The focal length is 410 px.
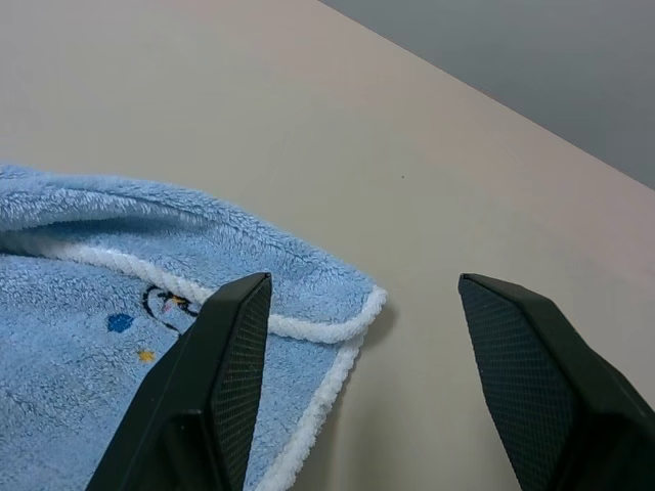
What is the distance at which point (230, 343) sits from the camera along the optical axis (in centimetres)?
6.8

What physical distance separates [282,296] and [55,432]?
94mm

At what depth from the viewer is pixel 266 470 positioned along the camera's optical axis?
0.137m

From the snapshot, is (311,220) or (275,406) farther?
(311,220)

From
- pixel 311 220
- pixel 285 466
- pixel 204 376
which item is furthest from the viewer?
pixel 311 220

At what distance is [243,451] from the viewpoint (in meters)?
0.073

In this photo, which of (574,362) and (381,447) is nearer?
(574,362)

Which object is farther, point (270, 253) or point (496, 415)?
point (270, 253)

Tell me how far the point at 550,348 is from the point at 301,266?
13.0cm

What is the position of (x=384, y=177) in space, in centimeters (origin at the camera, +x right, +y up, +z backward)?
(4.0, 4.4, -26.1)

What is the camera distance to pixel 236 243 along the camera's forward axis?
0.184 meters

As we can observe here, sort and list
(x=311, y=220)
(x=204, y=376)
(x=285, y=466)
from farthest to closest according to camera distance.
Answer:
1. (x=311, y=220)
2. (x=285, y=466)
3. (x=204, y=376)

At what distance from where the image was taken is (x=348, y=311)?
7.09 inches

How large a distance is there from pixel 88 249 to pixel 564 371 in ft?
0.559

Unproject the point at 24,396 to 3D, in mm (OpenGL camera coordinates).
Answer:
(-98, -49, -131)

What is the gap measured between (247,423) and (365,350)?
10.7 centimetres

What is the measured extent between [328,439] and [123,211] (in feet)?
0.408

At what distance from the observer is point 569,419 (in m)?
0.060

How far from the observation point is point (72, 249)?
16.5 centimetres

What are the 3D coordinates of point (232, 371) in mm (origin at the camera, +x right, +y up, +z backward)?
(-15, -21, -68)

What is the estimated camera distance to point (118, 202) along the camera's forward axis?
0.166 meters

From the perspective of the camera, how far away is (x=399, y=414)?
163mm
